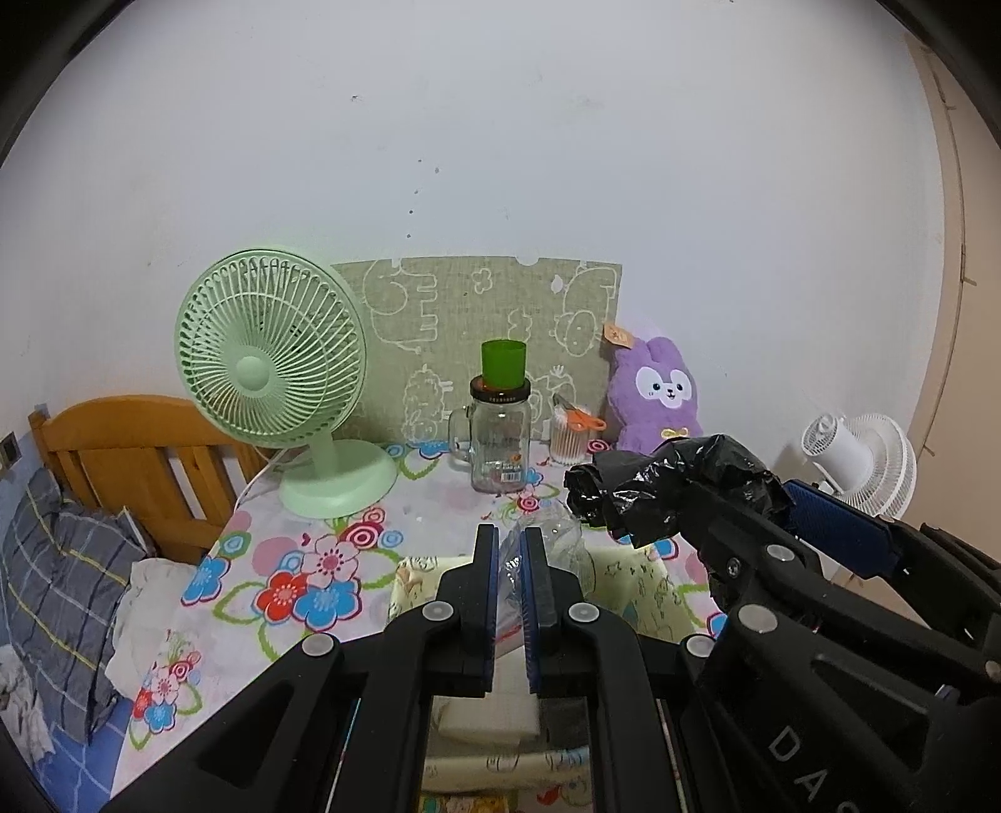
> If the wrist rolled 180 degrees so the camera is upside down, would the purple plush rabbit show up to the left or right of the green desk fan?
left
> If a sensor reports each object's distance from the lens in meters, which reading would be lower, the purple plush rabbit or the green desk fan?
the green desk fan
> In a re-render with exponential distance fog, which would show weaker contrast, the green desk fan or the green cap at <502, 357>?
the green cap
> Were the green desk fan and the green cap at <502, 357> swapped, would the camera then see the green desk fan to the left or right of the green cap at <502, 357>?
right
